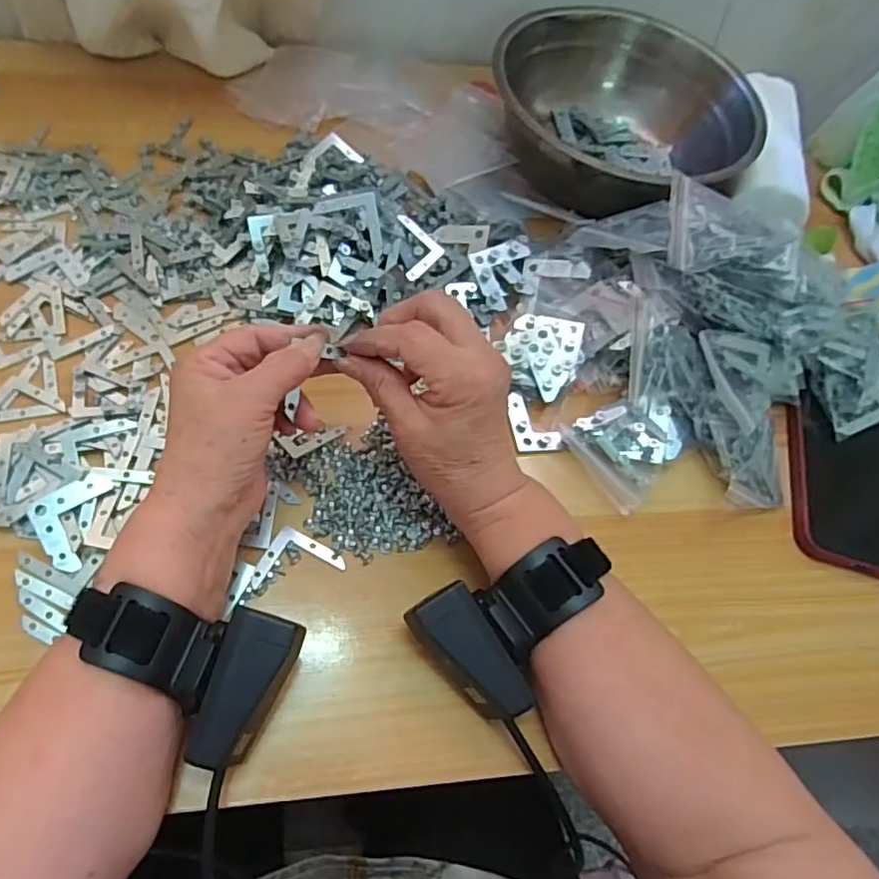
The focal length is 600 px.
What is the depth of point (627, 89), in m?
0.443
